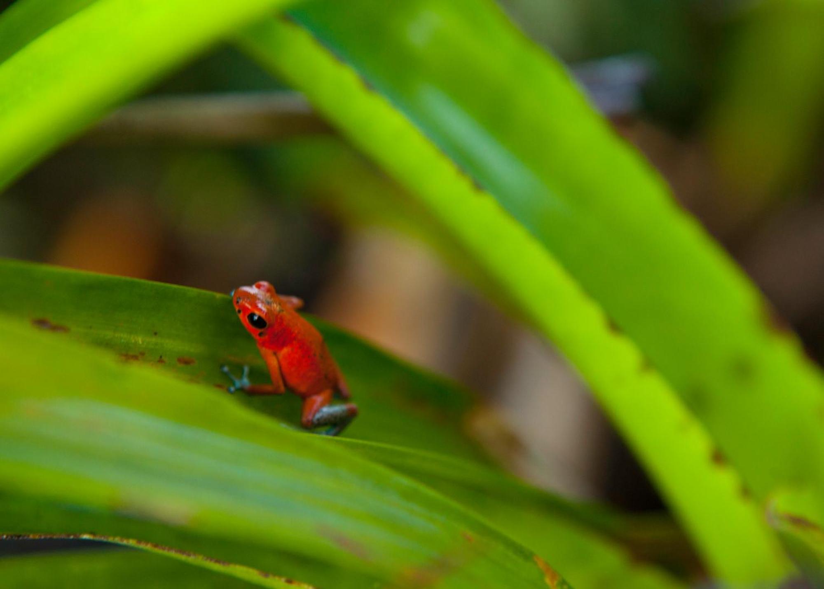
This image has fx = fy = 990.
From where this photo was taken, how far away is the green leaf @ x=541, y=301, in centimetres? 14.6 centimetres.
